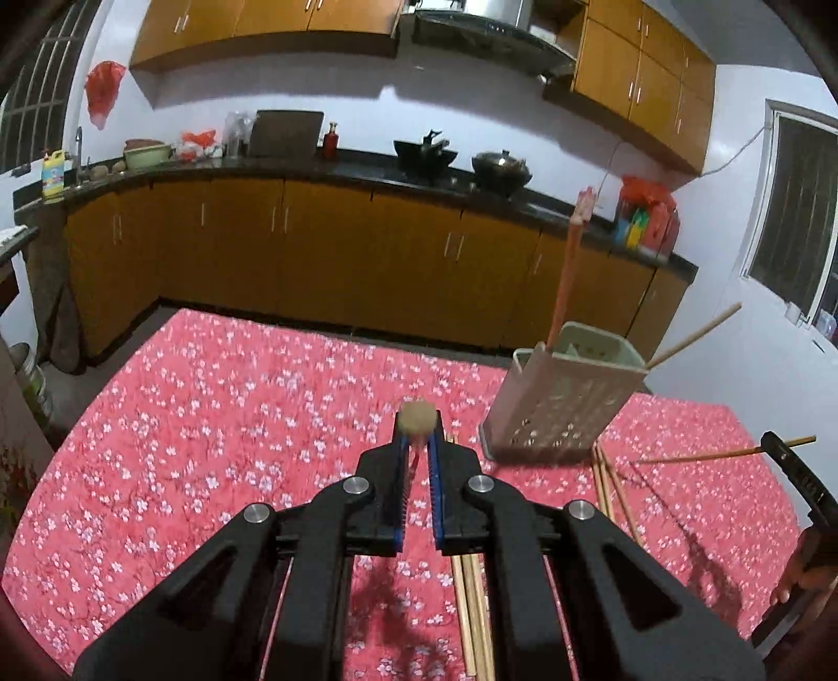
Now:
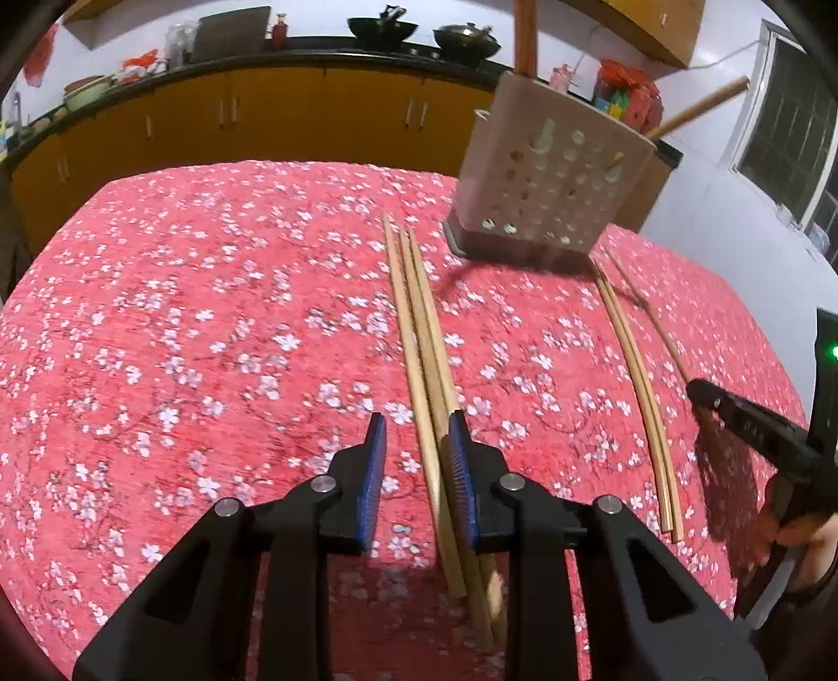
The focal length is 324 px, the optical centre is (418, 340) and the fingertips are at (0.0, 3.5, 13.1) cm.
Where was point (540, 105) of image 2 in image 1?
[561, 371]
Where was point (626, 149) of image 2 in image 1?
[624, 383]
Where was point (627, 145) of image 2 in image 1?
[625, 380]
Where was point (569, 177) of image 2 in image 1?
[577, 408]
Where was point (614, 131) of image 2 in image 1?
[615, 373]
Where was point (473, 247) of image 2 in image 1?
[500, 453]
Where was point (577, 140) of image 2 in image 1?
[586, 386]
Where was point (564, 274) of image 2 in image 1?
[567, 464]
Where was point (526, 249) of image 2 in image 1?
[540, 452]
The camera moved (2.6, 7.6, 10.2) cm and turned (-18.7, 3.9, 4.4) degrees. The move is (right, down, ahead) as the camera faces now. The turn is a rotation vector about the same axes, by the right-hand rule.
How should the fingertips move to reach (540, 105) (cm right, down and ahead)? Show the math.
Same point in image 1: (561, 371)
Lens distortion: too large to triangulate
Depth ≈ 14.7 cm
Right of the camera ≈ 7.4 cm
Down from the camera ≈ -14.2 cm
From the fingertips = (right, down, depth) - fingertips = (7.4, -14.2, 14.7) - (0.0, 3.5, 13.1) = (7.4, -17.7, 1.6) cm
Would the fingertips close on that exact spot? no
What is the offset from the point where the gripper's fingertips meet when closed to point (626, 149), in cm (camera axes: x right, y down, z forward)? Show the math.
Same point in image 1: (624, 383)
Lens distortion: too large to triangulate
Depth ≈ 16.8 cm
Right of the camera ≈ 15.1 cm
Down from the camera ≈ -13.9 cm
From the fingertips = (right, down, depth) - fingertips = (15.1, -13.9, 16.8) - (0.0, 3.5, 13.1) = (15.1, -17.4, 3.7) cm
Would the fingertips close on that exact spot? no
